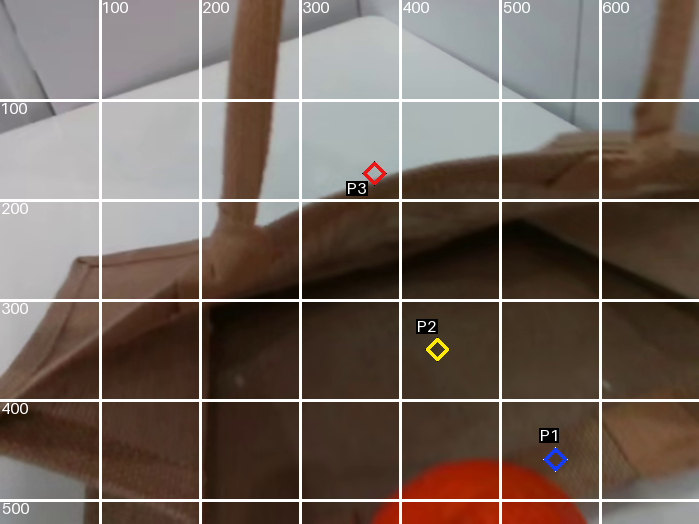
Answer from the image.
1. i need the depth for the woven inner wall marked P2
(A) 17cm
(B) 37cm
B
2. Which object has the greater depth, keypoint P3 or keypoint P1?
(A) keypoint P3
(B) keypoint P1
A
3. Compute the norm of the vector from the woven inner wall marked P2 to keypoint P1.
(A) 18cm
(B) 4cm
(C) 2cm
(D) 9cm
D
